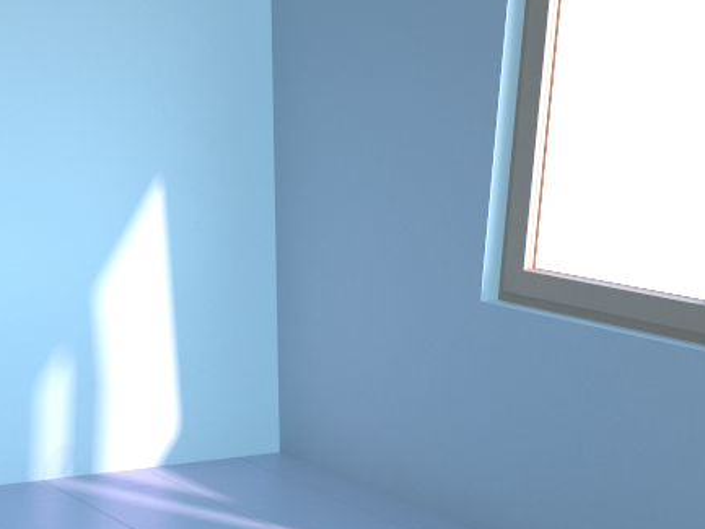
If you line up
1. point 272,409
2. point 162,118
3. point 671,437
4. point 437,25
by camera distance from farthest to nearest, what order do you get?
point 272,409 > point 162,118 > point 437,25 > point 671,437

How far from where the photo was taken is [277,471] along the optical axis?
5.01 m

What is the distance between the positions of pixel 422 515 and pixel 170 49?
1.78 m

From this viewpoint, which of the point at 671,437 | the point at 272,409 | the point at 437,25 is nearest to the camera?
the point at 671,437

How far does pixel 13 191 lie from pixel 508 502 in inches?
71.7

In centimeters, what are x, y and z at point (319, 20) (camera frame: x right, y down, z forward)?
(-12, -84, 502)

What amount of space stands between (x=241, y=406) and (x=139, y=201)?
847mm

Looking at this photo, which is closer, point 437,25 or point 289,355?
point 437,25

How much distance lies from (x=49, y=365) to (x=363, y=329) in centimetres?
106

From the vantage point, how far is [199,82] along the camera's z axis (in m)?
5.01

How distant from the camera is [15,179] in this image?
4.53 metres

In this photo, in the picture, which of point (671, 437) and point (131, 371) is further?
point (131, 371)

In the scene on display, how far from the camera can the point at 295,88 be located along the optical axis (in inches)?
202

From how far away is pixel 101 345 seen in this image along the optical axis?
4.75 meters

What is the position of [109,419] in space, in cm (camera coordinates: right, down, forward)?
(-82, 52, 479)

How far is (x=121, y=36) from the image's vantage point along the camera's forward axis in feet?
15.7

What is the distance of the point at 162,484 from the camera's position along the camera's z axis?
15.5ft

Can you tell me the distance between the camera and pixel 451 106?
457 centimetres

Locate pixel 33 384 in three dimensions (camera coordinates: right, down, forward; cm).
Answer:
(-103, 39, 459)

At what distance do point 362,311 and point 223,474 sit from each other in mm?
731

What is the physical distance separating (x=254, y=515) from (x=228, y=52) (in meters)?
1.65

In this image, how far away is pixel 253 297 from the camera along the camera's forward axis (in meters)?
5.18

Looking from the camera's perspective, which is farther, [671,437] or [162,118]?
[162,118]
